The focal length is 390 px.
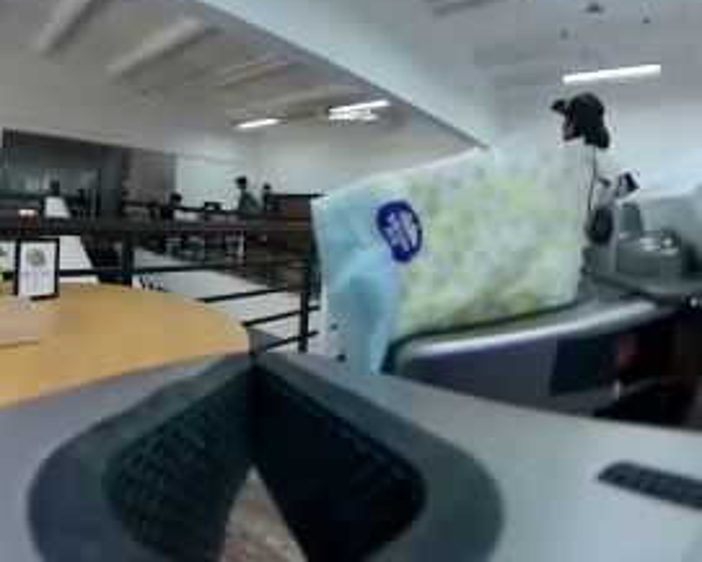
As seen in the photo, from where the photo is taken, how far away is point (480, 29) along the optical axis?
4.204m

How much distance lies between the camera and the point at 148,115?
18.564 feet

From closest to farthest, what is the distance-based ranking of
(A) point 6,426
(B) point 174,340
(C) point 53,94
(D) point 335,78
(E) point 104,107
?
(A) point 6,426
(B) point 174,340
(D) point 335,78
(C) point 53,94
(E) point 104,107

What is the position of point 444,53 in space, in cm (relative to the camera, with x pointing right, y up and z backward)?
(117.8, 249.2, -399.7)

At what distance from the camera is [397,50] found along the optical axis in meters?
3.166

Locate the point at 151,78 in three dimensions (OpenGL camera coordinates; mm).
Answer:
(-3132, 3166, -5077)

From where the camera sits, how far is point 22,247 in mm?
885

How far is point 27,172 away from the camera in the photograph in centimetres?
468.1

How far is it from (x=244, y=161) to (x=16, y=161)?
3926 millimetres

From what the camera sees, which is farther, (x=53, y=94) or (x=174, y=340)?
(x=53, y=94)

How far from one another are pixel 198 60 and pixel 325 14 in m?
3.338

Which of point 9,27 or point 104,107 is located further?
point 104,107

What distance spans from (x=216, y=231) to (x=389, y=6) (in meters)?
2.709

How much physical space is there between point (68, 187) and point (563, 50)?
26.107 feet

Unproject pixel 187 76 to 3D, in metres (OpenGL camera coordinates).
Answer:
(-2.493, 3.169, -5.143)

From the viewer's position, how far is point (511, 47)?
4672 mm

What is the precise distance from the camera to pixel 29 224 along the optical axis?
1.153m

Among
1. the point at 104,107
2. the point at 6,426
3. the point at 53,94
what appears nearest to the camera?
the point at 6,426

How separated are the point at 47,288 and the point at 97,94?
602.1 centimetres

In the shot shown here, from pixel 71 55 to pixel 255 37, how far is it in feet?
15.451

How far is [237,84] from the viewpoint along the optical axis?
210.13 inches

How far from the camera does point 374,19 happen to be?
2841mm
